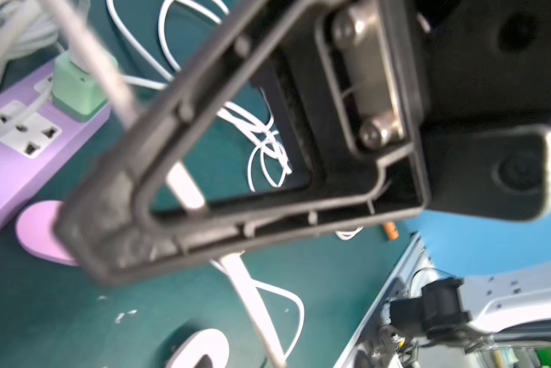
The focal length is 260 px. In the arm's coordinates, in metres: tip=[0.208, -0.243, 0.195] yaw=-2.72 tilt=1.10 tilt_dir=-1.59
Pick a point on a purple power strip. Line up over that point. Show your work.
Purple power strip: at (4, 165)
Where the gripper would land: (144, 354)
Offset right in the image ≈ -0.122 m
Offset up in the image ≈ 0.107 m
Image right, in the arm's axes = (cos(yaw), sin(yaw)) = (cos(-2.72), sin(-2.72)) = (-0.912, -0.409)
Image up, in the arm's axes = (-sin(yaw), cos(yaw)) = (0.409, -0.912)
Move = offset right × image right + offset up × image up = -0.122 × (-0.912, -0.409) + 0.107 × (0.409, -0.912) = (0.155, -0.048) m
Target = tip + move = (0.208, -0.243) + (0.155, -0.048) = (0.363, -0.291) m
Length of the move = √(0.155² + (-0.048)²) = 0.162 m
Already lined up (within 0.02 m)? 0.162 ≥ 0.02, so no
